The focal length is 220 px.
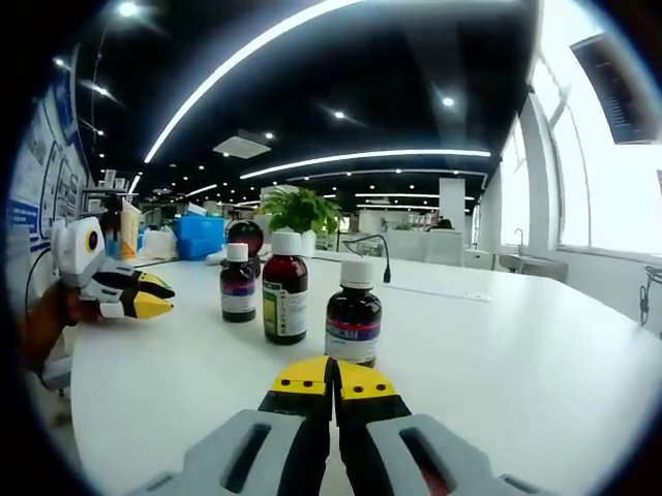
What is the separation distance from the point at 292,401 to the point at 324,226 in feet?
3.00

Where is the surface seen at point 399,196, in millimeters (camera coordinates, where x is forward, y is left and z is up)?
(5064, -1459, 1419)

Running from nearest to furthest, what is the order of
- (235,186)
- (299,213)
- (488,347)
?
(488,347) < (299,213) < (235,186)

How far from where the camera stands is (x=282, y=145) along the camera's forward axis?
4.00 meters

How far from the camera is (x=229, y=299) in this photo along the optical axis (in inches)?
9.67

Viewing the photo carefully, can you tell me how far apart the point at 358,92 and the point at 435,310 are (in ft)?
10.16

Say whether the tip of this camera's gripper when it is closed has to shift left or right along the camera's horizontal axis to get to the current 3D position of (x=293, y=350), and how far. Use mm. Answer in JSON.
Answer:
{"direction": "left", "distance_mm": 60}

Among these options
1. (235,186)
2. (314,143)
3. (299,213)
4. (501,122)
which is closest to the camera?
(299,213)

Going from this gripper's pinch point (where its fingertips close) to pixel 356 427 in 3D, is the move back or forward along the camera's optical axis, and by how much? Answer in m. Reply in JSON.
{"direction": "back", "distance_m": 0.074}

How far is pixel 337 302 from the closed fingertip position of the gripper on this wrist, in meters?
0.05

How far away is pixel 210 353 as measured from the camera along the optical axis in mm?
174

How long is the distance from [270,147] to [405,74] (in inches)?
122.06

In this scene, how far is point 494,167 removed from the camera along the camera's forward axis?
12.038ft

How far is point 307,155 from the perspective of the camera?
174.74 inches

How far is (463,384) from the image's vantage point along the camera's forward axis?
0.14 meters

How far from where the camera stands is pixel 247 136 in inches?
133.06

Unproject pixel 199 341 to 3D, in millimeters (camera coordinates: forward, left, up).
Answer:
(192, 156, -96)

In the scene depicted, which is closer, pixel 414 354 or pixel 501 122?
pixel 414 354

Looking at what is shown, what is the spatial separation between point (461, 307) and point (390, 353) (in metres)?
0.23

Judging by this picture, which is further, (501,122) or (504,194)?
(504,194)

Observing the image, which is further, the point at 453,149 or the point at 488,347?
the point at 453,149

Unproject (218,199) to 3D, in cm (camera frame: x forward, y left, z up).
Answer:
(507.8, 324.9, 147.6)

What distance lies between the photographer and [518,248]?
2022 mm

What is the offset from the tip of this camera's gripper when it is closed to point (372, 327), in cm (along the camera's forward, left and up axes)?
(3.8, -1.5, -0.2)

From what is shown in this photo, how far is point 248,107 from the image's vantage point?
104.71 inches

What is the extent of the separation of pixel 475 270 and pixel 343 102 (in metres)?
2.99
